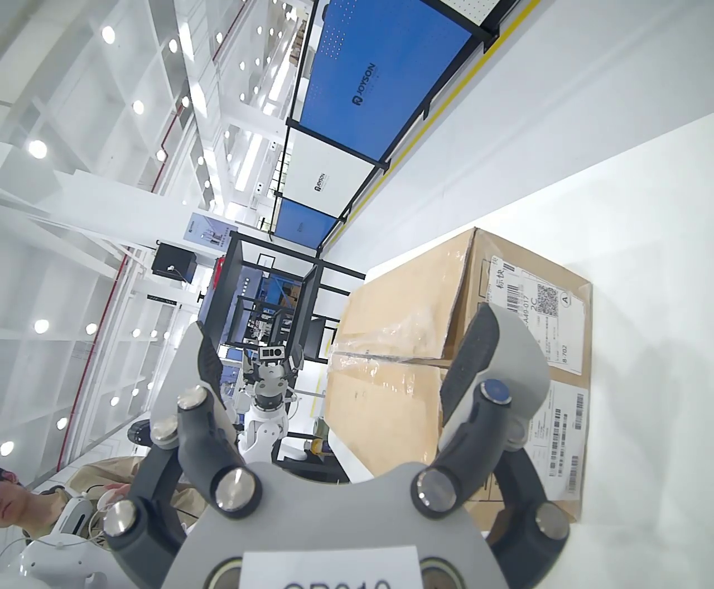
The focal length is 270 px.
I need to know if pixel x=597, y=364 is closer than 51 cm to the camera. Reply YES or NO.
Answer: YES
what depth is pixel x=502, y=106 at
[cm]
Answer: Estimated at 140.3 cm.
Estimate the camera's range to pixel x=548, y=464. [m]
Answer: It's roughly 0.226 m from the lens.
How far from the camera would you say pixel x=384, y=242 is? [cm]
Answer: Around 241.5 cm.
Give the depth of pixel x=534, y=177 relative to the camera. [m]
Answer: Close to 1.103 m.
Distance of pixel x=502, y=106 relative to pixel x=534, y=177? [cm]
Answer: About 61.5 cm.
